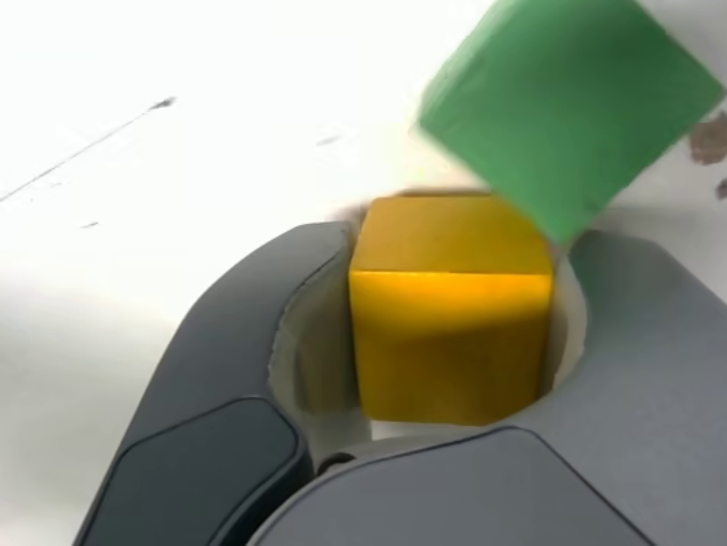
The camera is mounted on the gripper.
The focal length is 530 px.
- Can you see whether the green cube at (x=565, y=93) or point (x=33, y=68) is farther from the camera?
- Point (x=33, y=68)
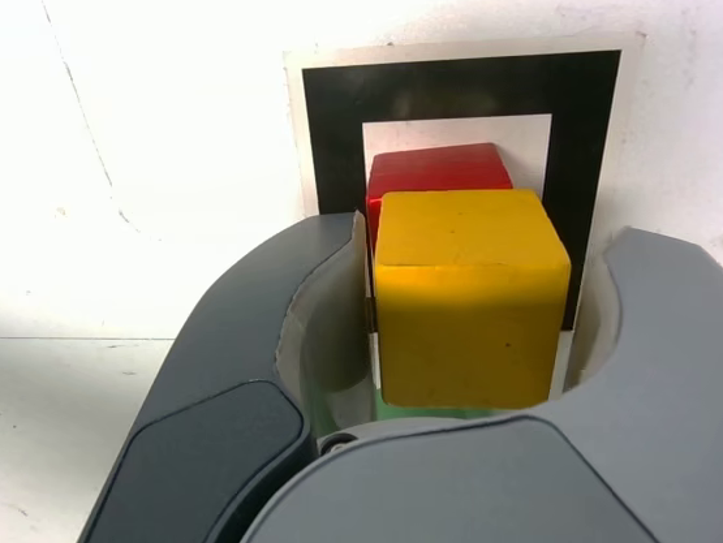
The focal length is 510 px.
- Can you see whether the yellow cube at (x=469, y=293) or point (x=202, y=263) is farther from the camera?
- Point (x=202, y=263)
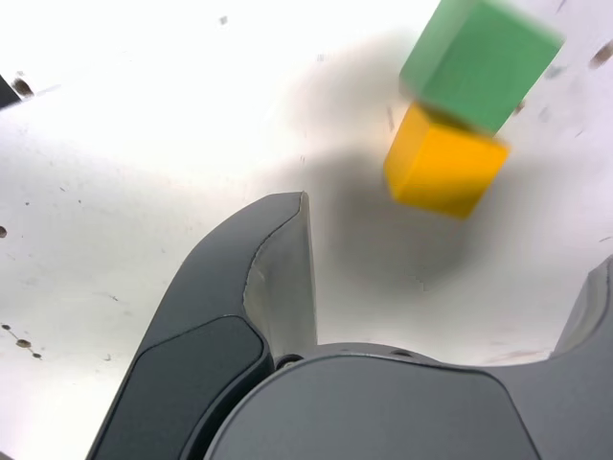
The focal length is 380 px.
- Can you see whether the green cube at (x=477, y=60) or point (x=84, y=240) is farther from the camera?
- Point (x=84, y=240)
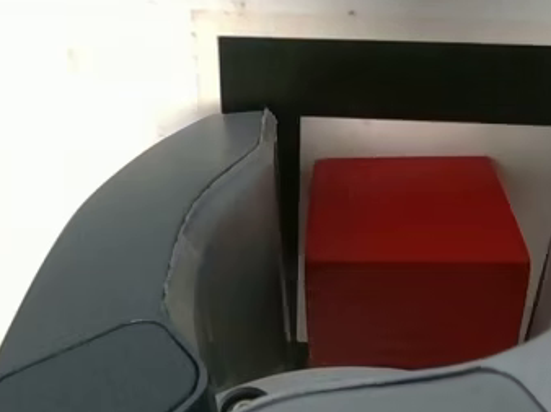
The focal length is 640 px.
- Can you see whether point (x=444, y=381) or point (x=341, y=303) is farther from the camera?
- Point (x=341, y=303)
